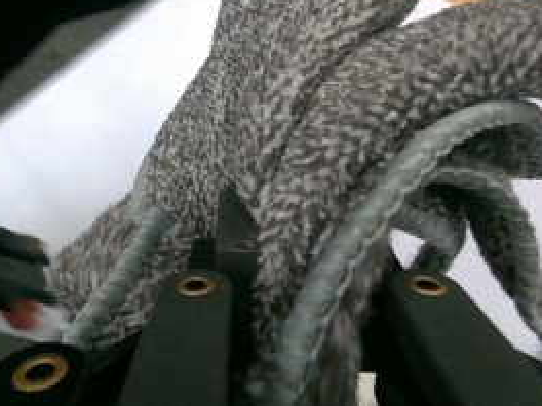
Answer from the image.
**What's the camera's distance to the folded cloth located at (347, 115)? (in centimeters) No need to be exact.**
8

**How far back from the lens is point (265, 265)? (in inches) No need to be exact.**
3

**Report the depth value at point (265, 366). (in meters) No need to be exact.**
0.07

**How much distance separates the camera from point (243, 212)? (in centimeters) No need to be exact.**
9

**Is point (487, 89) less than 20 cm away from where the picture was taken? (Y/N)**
Y

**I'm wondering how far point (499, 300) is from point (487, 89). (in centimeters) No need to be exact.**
21

